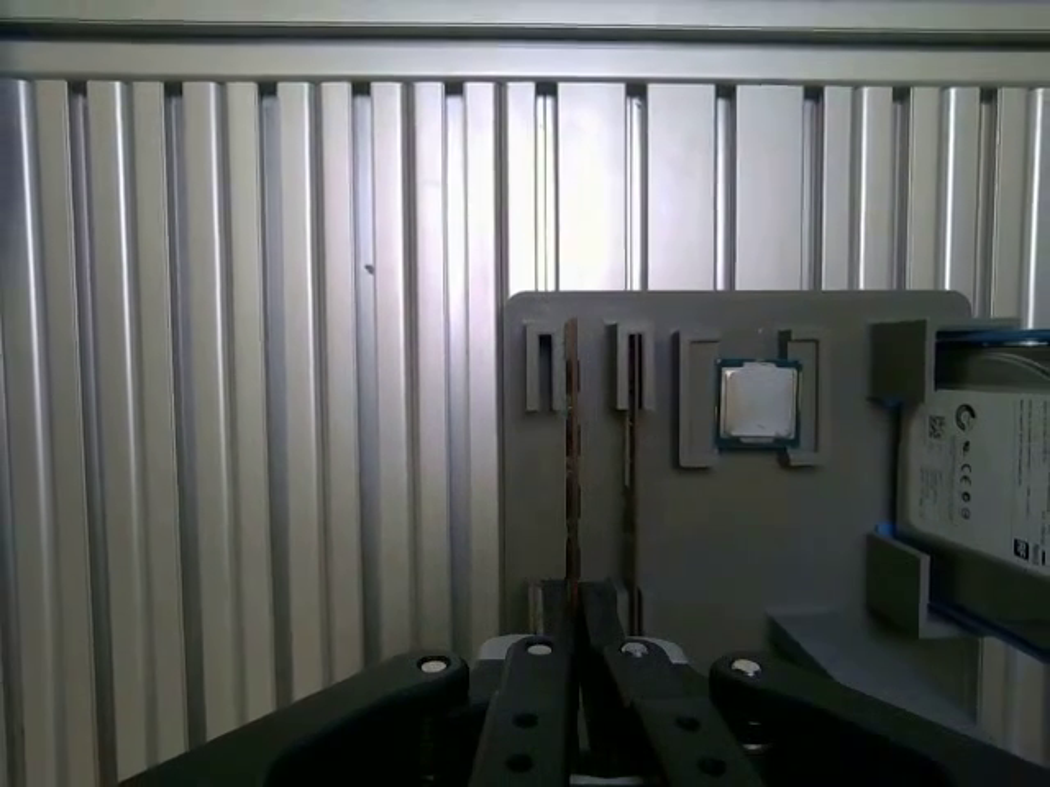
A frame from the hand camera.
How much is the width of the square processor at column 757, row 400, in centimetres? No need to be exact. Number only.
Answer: 3
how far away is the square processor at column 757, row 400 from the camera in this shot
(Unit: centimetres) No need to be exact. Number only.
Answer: 27
